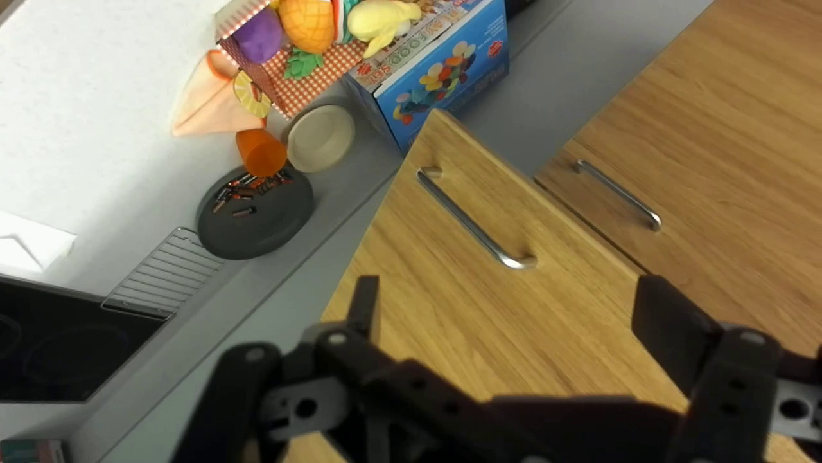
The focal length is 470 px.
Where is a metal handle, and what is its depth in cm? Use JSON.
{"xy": [580, 166], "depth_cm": 50.5}
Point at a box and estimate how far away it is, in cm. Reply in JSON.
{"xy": [444, 62], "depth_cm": 80.7}
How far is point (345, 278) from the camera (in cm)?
47.6
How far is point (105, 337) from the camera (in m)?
0.998
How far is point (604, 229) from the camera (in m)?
0.494
